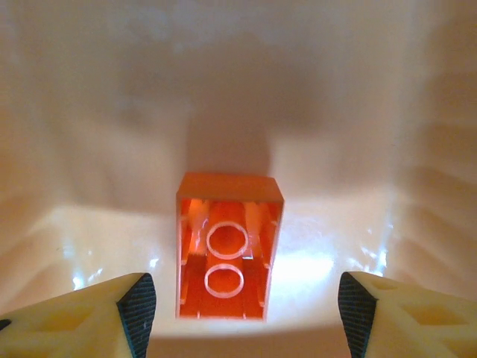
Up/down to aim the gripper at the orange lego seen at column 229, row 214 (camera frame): up
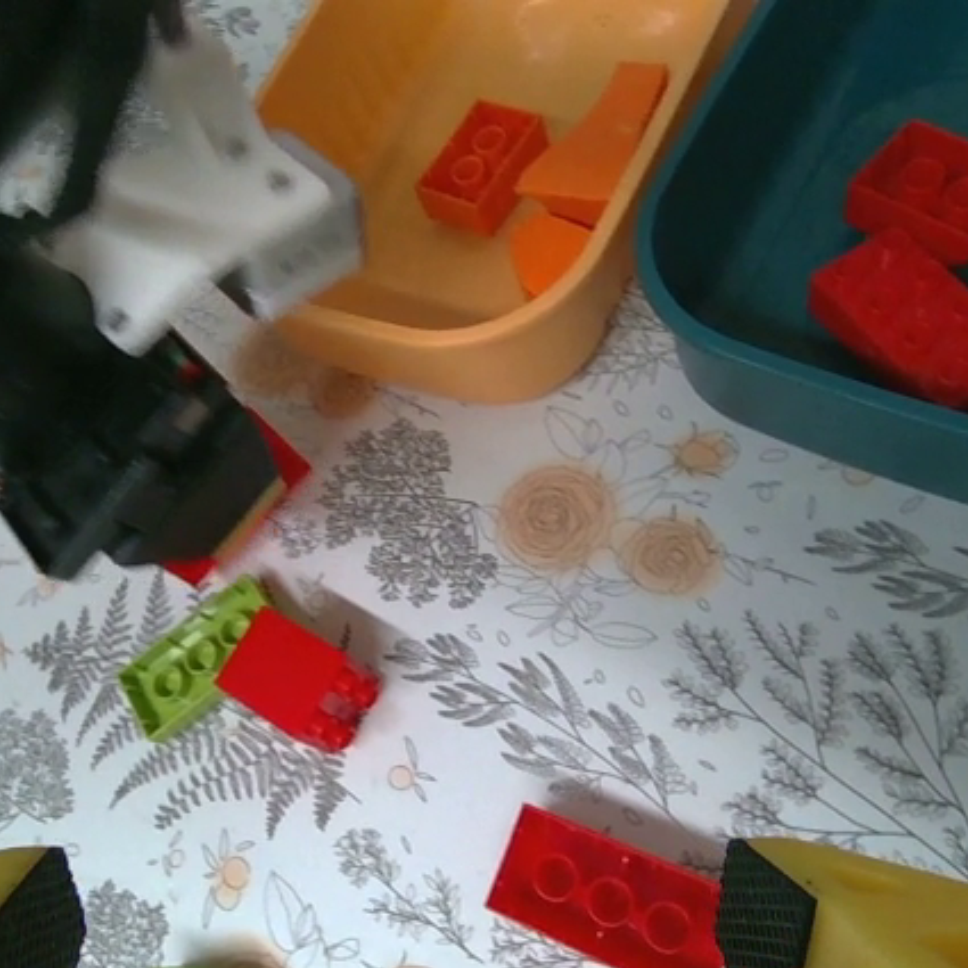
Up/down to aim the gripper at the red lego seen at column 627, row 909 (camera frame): down
